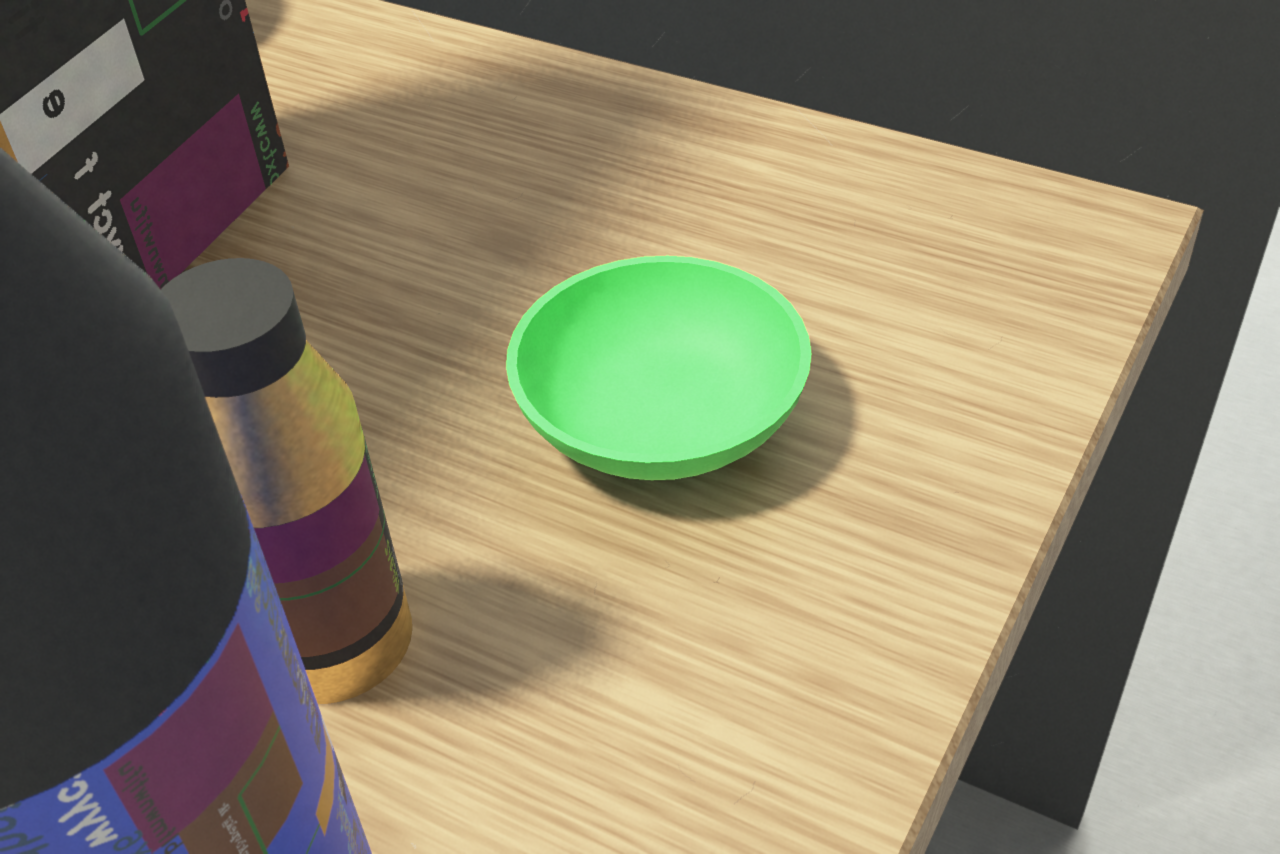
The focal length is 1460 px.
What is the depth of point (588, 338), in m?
0.451
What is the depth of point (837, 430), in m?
0.432
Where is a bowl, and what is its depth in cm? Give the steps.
Location: (659, 366)
Edge pixels: (506, 368), (809, 368)
Size in pixels = 809 - 506 = 303 px
Real size: about 8.7 cm
Distance from the camera = focal length * real size / size in pixels = 1460 * 8.7 / 303 = 41.9 cm
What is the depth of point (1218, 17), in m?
0.776
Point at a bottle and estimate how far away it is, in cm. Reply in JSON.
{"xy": [298, 472], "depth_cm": 31.7}
